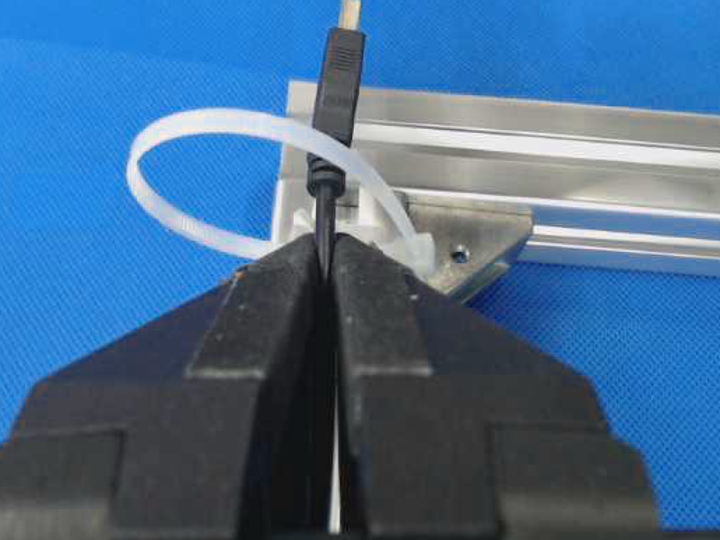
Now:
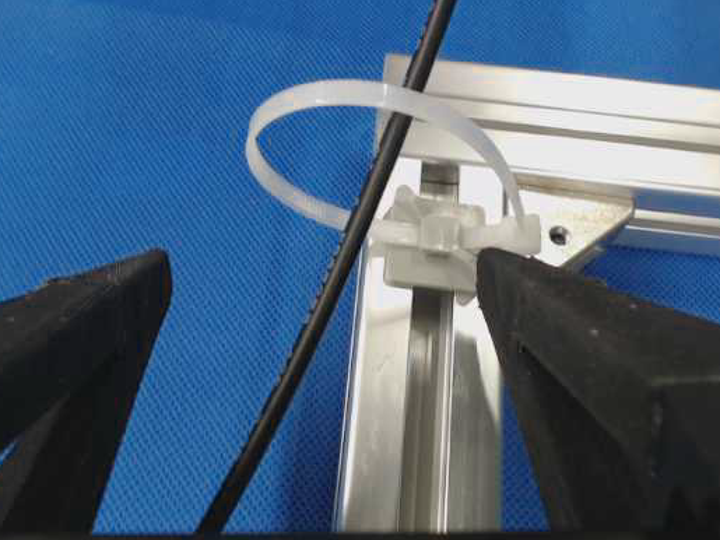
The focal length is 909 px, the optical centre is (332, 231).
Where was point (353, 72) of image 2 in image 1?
[266, 98]
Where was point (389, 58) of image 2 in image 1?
[292, 83]
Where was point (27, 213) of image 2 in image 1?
out of view
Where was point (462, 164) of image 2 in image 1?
[360, 186]
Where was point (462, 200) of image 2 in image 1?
[360, 222]
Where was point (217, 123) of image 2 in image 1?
hidden
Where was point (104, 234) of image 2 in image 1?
[16, 266]
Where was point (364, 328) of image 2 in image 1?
hidden
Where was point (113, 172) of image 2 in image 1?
[27, 204]
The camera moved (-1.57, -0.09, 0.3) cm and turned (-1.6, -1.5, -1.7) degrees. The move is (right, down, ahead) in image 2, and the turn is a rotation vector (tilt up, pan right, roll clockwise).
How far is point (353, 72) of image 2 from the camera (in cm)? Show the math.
Same point in image 1: (266, 98)
Lens distortion: small
With the camera's turn undone = (266, 98) rotated by (1.6, 1.5, 1.7) degrees = (294, 71)
Shift in x = 294 - 353 = -59 px
Pixels from centre = 294 - 332 = -38 px
Depth = (focal length × move right - pixels from centre × move ahead) / shift = (909 × (-1.57) - (-38) × 0.3) / (-59) = (-1427.13 - (-11.4)) / (-59) = -1415.73 / (-59) = 24.0 cm
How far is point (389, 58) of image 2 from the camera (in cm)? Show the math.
Same point in image 1: (292, 83)
Lens distortion: small
With the camera's turn undone = (292, 83) rotated by (1.6, 1.5, 1.7) degrees = (320, 56)
Shift in x = 320 - 389 = -69 px
Pixels from centre = 320 - 332 = -12 px
Depth = (focal length × move right - pixels from centre × move ahead) / shift = (909 × (-1.57) - (-12) × 0.3) / (-69) = (-1427.13 - (-3.6)) / (-69) = -1423.53 / (-69) = 20.6 cm
